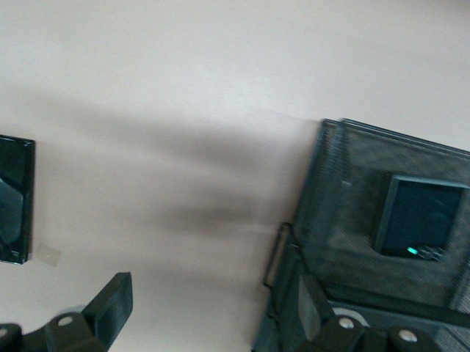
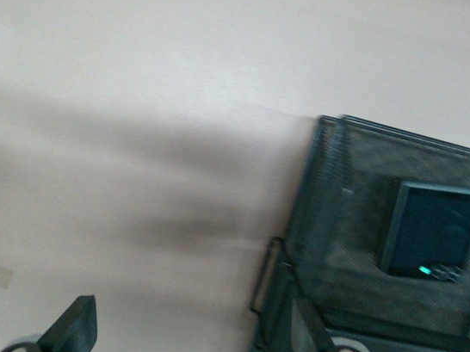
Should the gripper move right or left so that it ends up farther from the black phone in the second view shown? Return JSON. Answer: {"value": "left"}
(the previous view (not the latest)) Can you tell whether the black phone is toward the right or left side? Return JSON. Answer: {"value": "right"}
